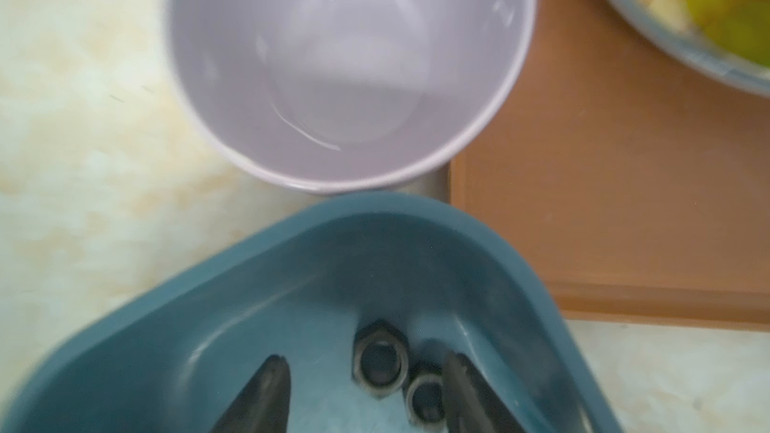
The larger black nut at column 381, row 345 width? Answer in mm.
It's about 24 mm across.
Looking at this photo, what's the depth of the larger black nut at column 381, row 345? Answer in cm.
Around 13.8 cm.
